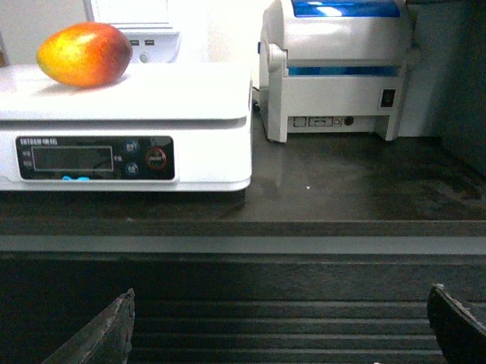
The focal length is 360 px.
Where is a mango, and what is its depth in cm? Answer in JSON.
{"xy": [89, 53], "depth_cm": 33.2}
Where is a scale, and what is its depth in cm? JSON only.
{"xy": [167, 128], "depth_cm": 29.2}
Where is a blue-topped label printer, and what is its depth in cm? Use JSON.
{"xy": [335, 57], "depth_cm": 42.4}
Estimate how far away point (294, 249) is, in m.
0.32
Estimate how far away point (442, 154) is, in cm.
44.2
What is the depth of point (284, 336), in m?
0.37
